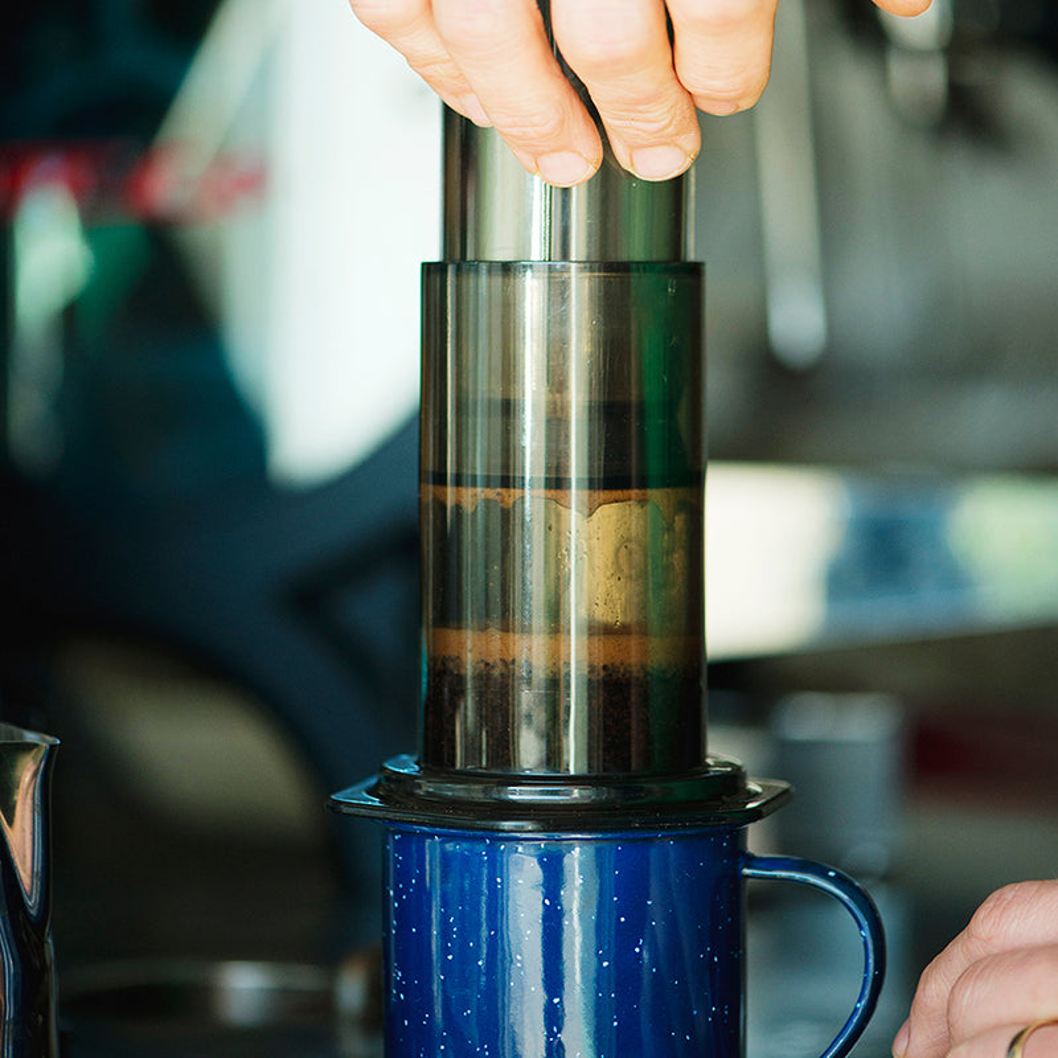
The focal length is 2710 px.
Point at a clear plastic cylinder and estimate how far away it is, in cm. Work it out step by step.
Location: (562, 516)
Endpoints: (562, 262), (562, 770)
Size in pixels = 770 - 262 = 508 px
Physical size ≈ 11.6 cm
Distance = focal length * physical size / size in pixels = 2710 * 11.6 / 508 = 61.9 cm
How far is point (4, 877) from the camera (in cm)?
62.8
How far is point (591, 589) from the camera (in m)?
0.62
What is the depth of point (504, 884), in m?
0.60
